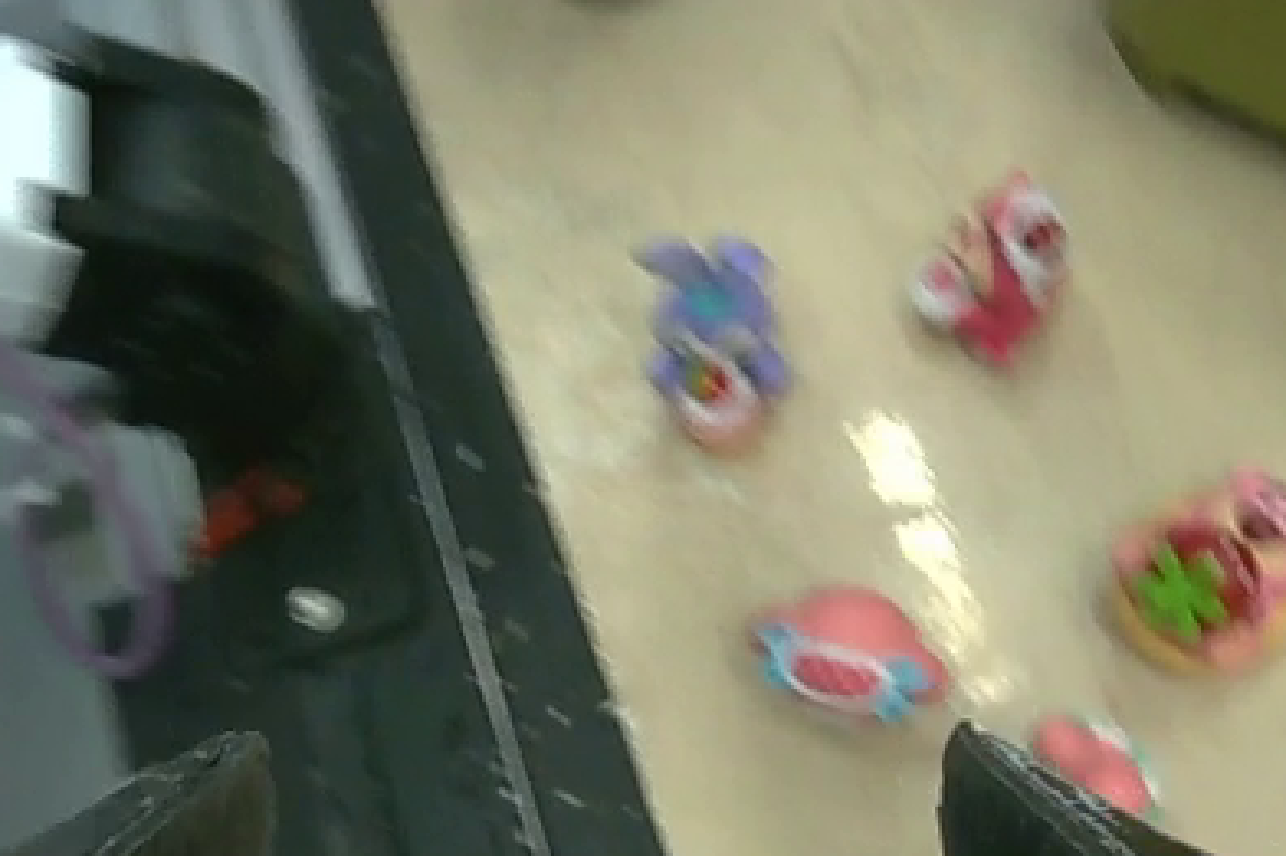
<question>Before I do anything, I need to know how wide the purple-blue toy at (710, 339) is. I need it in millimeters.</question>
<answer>38 millimeters</answer>
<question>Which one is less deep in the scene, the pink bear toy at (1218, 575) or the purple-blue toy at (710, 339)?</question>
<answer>the pink bear toy</answer>
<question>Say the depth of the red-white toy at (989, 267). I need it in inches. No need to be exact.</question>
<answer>16 inches</answer>
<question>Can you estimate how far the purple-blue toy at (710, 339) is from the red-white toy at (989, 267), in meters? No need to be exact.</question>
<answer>0.09 meters</answer>
